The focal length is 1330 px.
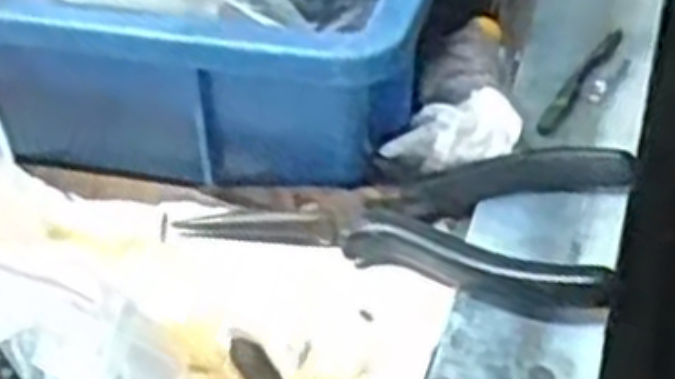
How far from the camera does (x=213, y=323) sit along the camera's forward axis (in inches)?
17.21

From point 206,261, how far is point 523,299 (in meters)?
0.113

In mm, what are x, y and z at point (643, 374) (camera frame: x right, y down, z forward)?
(278, 167, 1191)

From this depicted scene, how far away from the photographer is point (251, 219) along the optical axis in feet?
1.538

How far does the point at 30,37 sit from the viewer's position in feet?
1.482

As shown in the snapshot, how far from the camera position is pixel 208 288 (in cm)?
45.2

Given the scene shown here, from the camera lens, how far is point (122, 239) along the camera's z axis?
1.564 ft

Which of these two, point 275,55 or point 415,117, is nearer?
point 275,55

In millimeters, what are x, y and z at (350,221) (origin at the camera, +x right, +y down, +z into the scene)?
(4, 11, 450)

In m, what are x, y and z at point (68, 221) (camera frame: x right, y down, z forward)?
(-0.097, 0.012, 0.481)

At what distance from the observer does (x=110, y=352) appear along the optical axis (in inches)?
14.21

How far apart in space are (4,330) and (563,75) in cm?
26.2

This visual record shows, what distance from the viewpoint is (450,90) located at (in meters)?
0.503

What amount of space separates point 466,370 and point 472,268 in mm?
36

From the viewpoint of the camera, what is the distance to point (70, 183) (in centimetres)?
49.9

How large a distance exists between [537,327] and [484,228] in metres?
0.054

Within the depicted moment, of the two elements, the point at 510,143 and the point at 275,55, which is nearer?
the point at 275,55

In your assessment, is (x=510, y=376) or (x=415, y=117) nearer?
(x=510, y=376)

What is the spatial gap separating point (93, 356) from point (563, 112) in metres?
0.227

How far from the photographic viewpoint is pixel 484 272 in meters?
0.425

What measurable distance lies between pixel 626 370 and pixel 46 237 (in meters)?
0.824
